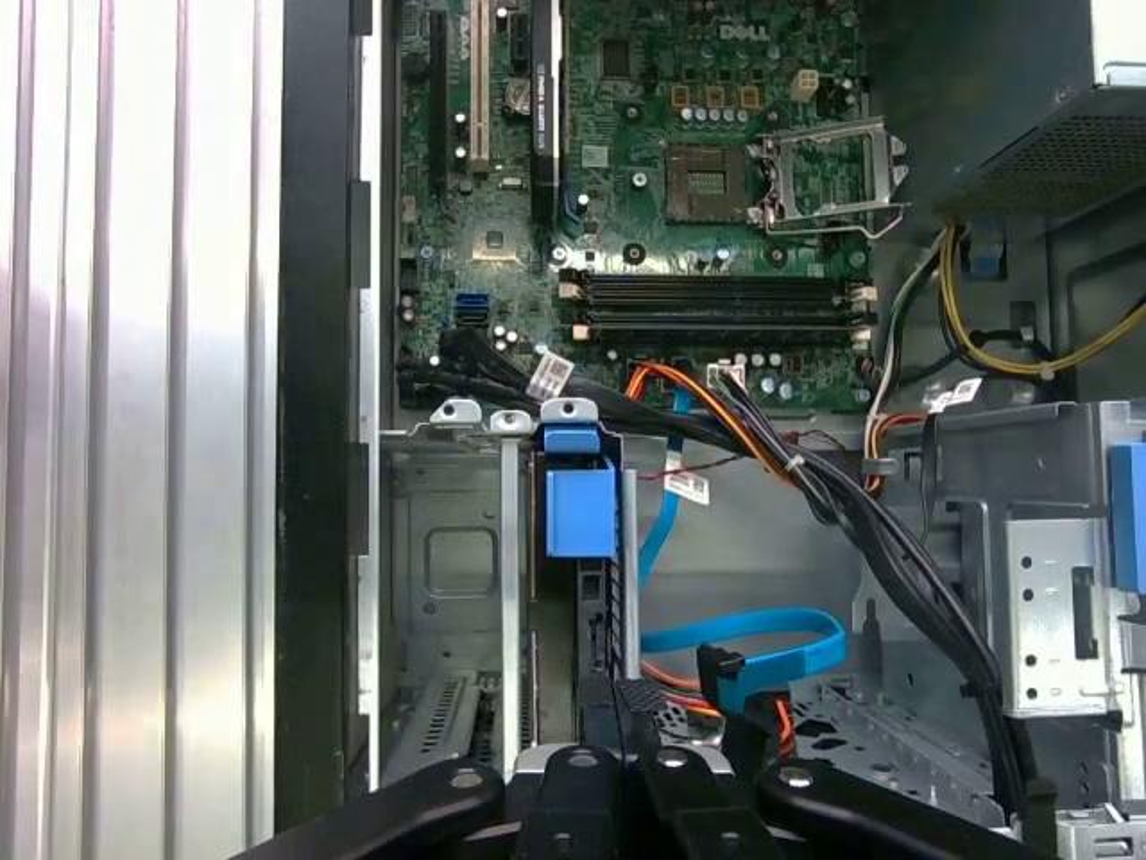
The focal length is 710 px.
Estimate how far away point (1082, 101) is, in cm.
24.2
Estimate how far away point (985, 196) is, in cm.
32.5
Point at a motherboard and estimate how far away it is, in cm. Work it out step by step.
Position in the image: (595, 219)
Opposite edges: (401, 205), (847, 205)
Size in pixels = 847 − 401 = 446 px
Actual size ≈ 23.0 cm
Distance from the camera = focal length × actual size / size in pixels = 710 × 23.0 / 446 = 36.6 cm
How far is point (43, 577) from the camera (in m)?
0.352
